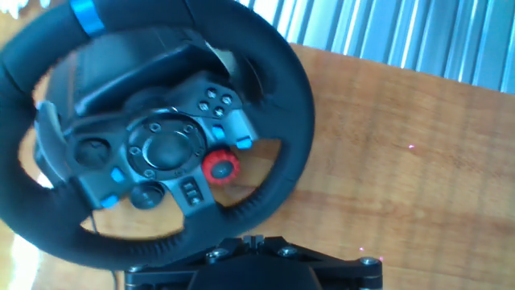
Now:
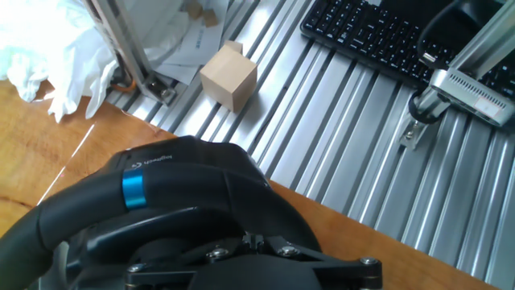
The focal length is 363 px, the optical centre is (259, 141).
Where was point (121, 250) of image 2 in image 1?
[109, 109]
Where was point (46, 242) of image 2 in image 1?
[18, 81]
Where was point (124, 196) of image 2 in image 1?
[79, 22]
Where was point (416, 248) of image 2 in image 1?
[401, 72]
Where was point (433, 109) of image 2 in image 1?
out of view
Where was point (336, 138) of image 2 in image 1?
out of view
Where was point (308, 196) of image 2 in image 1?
[289, 43]
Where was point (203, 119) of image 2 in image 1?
out of view
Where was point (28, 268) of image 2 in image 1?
[12, 115]
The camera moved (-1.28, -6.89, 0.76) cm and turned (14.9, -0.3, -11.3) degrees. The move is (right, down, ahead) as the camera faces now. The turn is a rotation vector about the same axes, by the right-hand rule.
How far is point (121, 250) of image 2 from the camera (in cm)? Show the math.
Same point in image 1: (109, 109)
Lens distortion: small
With the camera's turn undone = (109, 109) rotated by (-14.9, 0.3, 11.3) degrees = (111, 175)
Disparity in y = 175 - 250 = -75 px
Pixels from centre = 175 - 141 = 34 px
Depth = (focal length · move down - pixels from centre · move ahead) / disparity = (363 · (-6.89) - 34 · 0.76) / (-75) = (-2501.07 - 25.84) / (-75) = -2526.91 / (-75) = 33.7 cm
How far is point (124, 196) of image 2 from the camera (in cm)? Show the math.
Same point in image 1: (79, 22)
Lens distortion: small
With the camera's turn undone = (79, 22) rotated by (-14.9, 0.3, 11.3) degrees = (108, 90)
Disparity in y = 90 - 196 = -106 px
Pixels from centre = 90 - 141 = -51 px
Depth = (focal length · move down - pixels from centre · move ahead) / disparity = (363 · (-6.89) - (-51) · 0.76) / (-106) = (-2501.07 - (-38.76)) / (-106) = -2462.31 / (-106) = 23.2 cm
